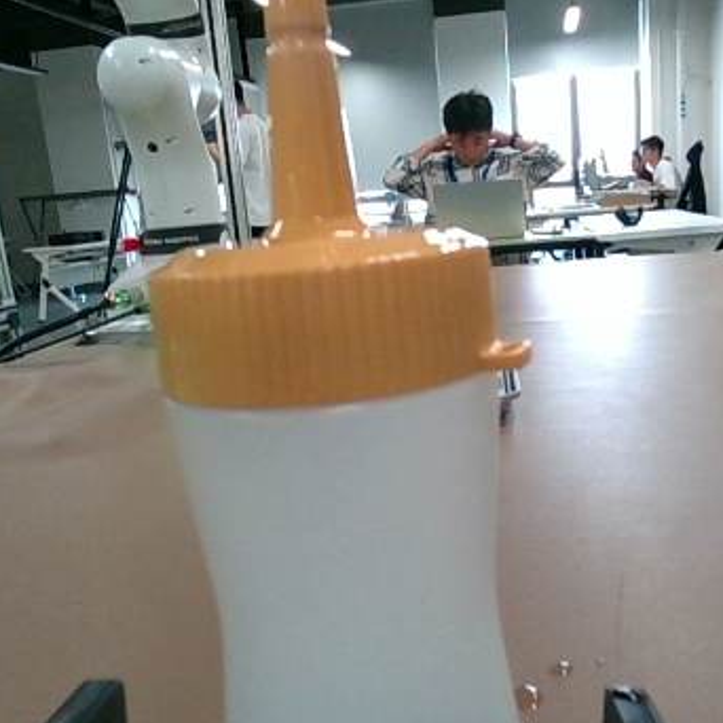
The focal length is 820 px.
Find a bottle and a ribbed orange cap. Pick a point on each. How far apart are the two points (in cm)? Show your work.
Bottle: pixel (332, 354), depth: about 10.5 cm
Ribbed orange cap: pixel (328, 311), depth: about 10.3 cm
Gap in the image plane: about 0.5 cm
Depth gap = 10.5 - 10.3 = 0.2 cm
Straight-line distance = sqrt(gap in the image plane^2 + depth gap^2) = sqrt(0.5^2 + 0.2^2) = 0.5 cm
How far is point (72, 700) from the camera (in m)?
0.139
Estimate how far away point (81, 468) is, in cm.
56.5
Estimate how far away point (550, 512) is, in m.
0.427
